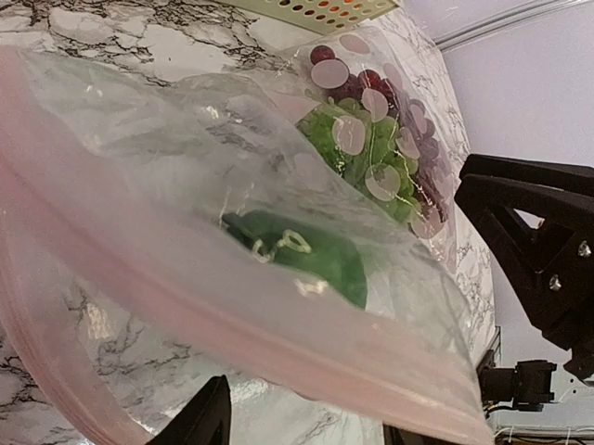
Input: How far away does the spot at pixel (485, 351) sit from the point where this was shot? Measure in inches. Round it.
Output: 21 in.
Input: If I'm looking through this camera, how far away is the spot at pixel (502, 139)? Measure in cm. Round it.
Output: 61 cm.
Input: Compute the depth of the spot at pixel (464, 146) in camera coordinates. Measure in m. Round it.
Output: 0.59 m.
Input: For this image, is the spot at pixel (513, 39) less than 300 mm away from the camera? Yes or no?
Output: No.
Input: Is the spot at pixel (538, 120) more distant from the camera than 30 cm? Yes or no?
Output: Yes.
